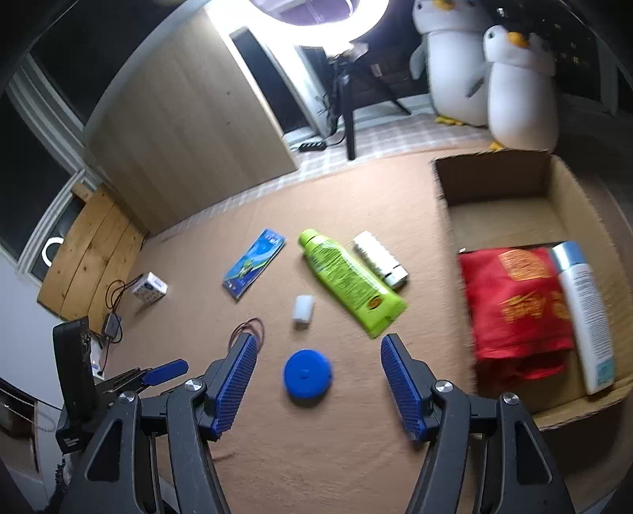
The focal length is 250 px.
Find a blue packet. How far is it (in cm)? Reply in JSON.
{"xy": [254, 263], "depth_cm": 35.0}
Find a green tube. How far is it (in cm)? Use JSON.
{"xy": [348, 279], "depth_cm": 25.9}
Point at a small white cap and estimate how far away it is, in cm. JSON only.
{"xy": [304, 307], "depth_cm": 26.7}
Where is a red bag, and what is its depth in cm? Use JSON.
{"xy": [518, 301], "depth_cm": 13.0}
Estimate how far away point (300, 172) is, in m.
0.45
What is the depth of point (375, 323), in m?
0.23
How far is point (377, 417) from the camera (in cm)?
18.5
